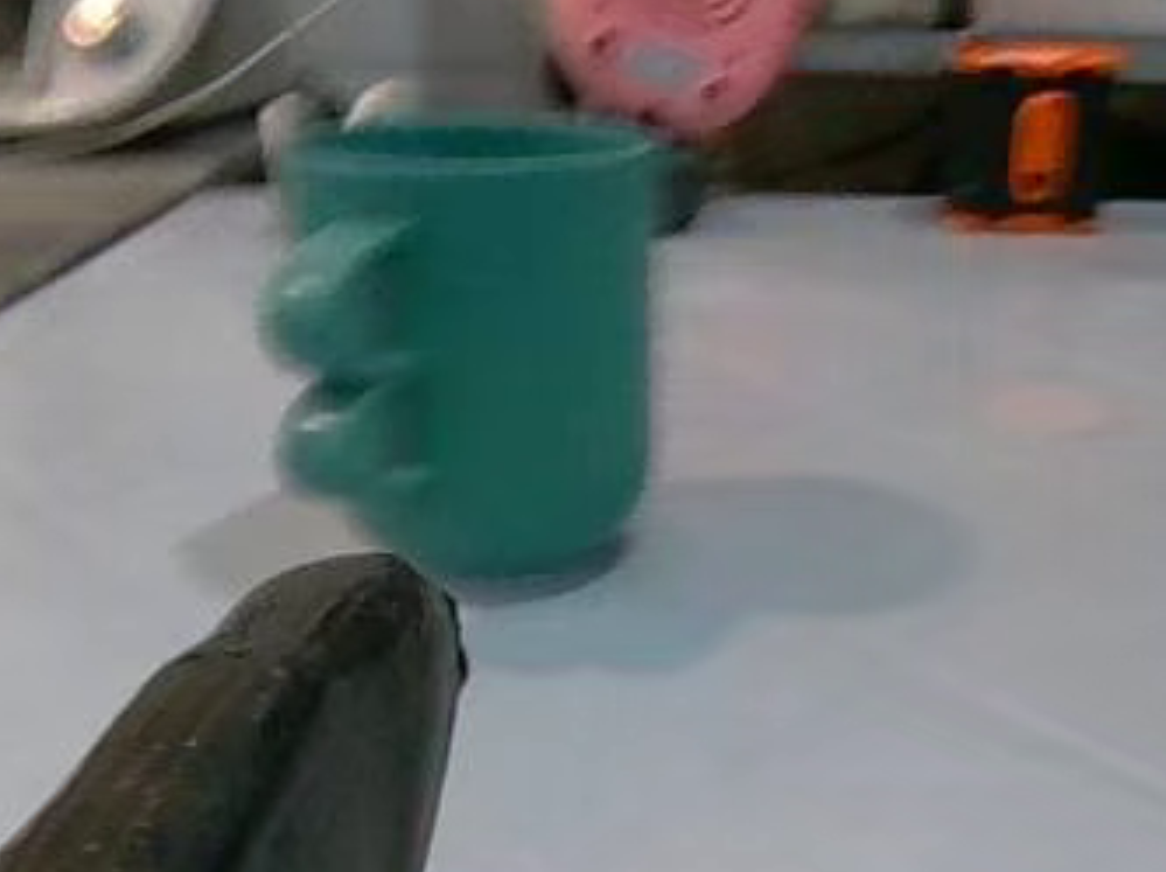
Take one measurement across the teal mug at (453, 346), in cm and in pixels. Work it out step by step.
Real size ≈ 7.9 cm
Edges: (266, 341), (644, 352)
Apparent size = √((644 - 266)² + (352 - 341)²) = 378 px
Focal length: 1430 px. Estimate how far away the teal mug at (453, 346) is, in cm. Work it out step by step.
Distance = focal length · real size / apparent size = 1430 · 7.9 / 378 = 29.9 cm
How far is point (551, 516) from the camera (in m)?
0.311
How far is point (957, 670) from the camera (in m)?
0.301
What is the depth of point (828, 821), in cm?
25.1
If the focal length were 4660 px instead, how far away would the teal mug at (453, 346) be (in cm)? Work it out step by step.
Distance = focal length · real size / apparent size = 4660 · 7.9 / 378 = 97.4 cm
